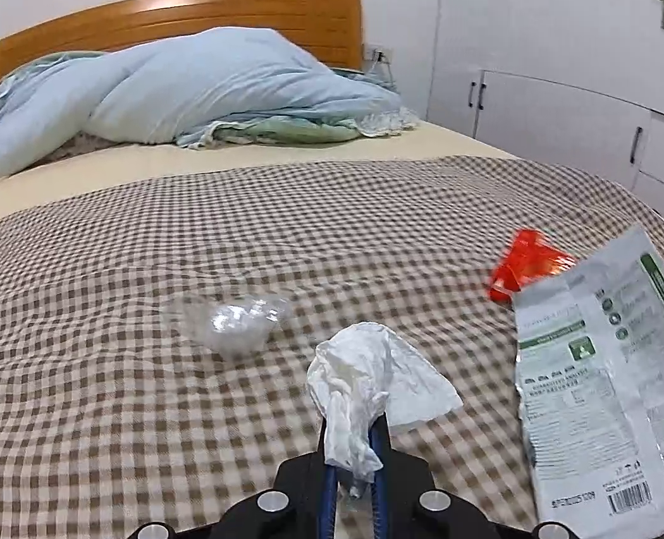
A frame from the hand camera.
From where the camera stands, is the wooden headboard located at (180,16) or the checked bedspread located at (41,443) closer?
the checked bedspread
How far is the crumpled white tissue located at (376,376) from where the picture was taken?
approximately 120 millimeters
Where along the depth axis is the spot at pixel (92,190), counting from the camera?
approximately 611 millimeters
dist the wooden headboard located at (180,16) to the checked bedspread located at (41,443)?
approximately 1743 millimeters
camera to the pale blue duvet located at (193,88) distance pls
approximately 808 millimeters
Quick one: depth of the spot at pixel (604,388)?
approximately 165 millimeters
